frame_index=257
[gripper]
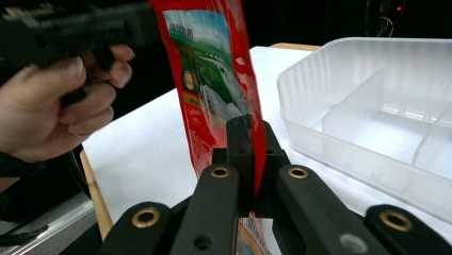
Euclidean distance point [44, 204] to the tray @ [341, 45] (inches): 61.5
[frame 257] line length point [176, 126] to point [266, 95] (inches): 6.7
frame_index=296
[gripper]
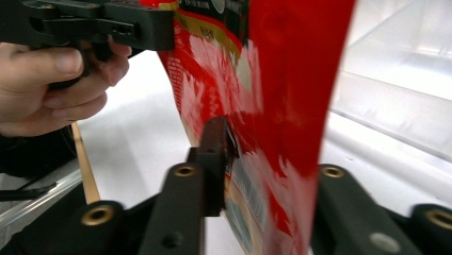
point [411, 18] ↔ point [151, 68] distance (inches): 13.9
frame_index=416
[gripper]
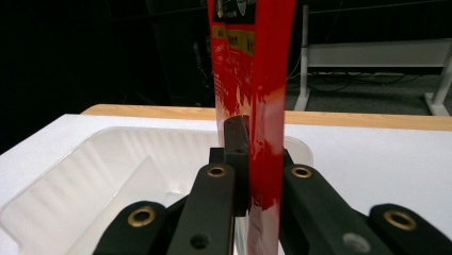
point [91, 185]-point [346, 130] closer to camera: point [91, 185]
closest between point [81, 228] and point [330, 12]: point [81, 228]
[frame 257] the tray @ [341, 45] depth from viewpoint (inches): 11.6
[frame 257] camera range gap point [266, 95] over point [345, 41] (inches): 4.9
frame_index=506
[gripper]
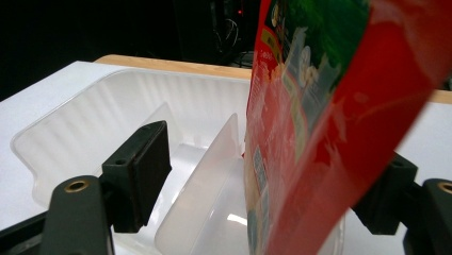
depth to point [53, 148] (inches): 8.0
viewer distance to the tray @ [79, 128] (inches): 8.7
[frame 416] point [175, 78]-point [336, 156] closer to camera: point [336, 156]
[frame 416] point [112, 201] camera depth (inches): 8.2
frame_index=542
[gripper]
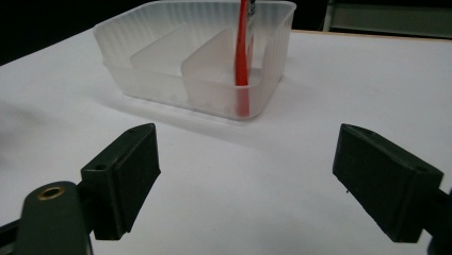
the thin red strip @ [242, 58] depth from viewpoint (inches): 9.6
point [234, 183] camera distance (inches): 8.0
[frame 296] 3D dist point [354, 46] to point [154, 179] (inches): 8.0
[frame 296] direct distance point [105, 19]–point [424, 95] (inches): 7.7
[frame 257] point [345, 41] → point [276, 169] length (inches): 10.9
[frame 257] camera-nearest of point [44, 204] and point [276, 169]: point [276, 169]
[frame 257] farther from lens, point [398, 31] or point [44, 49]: point [398, 31]
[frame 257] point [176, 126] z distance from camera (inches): 16.1
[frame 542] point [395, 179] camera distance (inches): 2.8
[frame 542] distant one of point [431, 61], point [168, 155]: point [431, 61]
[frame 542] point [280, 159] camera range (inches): 8.6
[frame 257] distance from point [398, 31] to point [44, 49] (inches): 78.4
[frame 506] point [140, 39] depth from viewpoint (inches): 51.9
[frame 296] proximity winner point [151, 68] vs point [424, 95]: point [424, 95]
